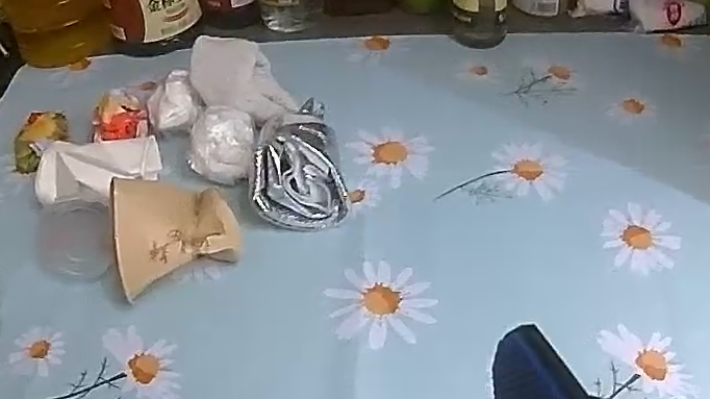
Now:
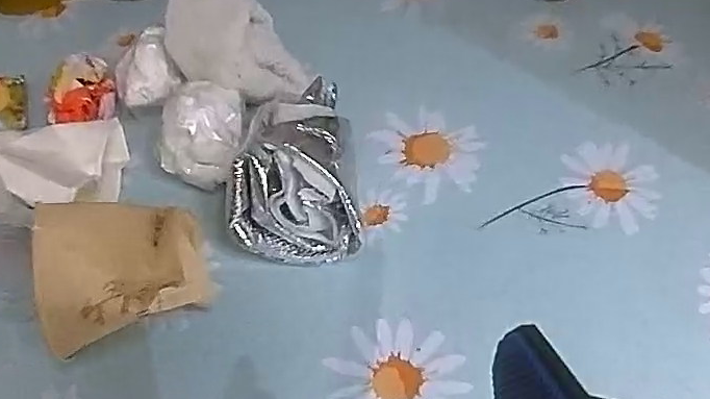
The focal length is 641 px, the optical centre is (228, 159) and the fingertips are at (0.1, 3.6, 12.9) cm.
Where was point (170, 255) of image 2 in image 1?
[210, 216]
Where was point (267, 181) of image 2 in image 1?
[279, 164]
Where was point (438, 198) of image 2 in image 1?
[401, 184]
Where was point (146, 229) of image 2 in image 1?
[190, 204]
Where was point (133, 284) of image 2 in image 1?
[187, 234]
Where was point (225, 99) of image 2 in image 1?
[240, 117]
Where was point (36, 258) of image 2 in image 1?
[117, 214]
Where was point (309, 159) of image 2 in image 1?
[310, 147]
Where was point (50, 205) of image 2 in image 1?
[123, 180]
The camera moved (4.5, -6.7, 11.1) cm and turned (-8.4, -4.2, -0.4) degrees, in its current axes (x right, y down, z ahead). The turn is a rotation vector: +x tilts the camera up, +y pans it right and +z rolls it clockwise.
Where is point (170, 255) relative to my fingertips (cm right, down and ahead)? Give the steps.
In image 1: (210, 216)
Lens distortion: small
Corrected for the turn = (210, 216) rotated by (8.4, 4.2, 0.4) degrees = (257, 122)
Parallax in y = 122 - 255 = -133 px
Pixels from centre = 122 - 159 = -37 px
Depth = (focal length * move down - pixels from centre * move ahead) / parallax = (641 * (-6.7) - (-37) * 11.1) / (-133) = (-4294.7 - (-410.7)) / (-133) = -3884 / (-133) = 29.2 cm
Right of the camera = (x - centre x) * depth / focal length = (170 - 228) * 29.2 / 641 = -2.6 cm
Down from the camera = (y - centre y) * depth / focal length = (255 - 159) * 29.2 / 641 = 4.4 cm
From the fingertips = (right, down, depth) - fingertips = (-2.6, 4.4, 29.2) - (0.1, 3.6, 12.9) = (-2.7, 0.8, 16.3) cm
Between the fingers? no
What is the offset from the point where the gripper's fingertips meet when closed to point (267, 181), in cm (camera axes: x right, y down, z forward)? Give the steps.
In image 1: (279, 164)
Lens distortion: small
Corrected for the turn = (279, 164) rotated by (8.4, 4.2, 0.4) degrees = (328, 70)
Parallax in y = 70 - 181 = -111 px
Pixels from centre = 70 - 159 = -89 px
Depth = (focal length * move down - pixels from centre * move ahead) / parallax = (641 * (-6.7) - (-89) * 11.1) / (-111) = (-4294.7 - (-987.9)) / (-111) = -3306.8 / (-111) = 29.8 cm
Right of the camera = (x - centre x) * depth / focal length = (267 - 228) * 29.8 / 641 = 1.8 cm
Down from the camera = (y - centre y) * depth / focal length = (181 - 159) * 29.8 / 641 = 1.0 cm
From the fingertips = (right, down, depth) - fingertips = (1.8, 1.0, 29.8) - (0.1, 3.6, 12.9) = (1.7, -2.6, 16.9) cm
Between the fingers? no
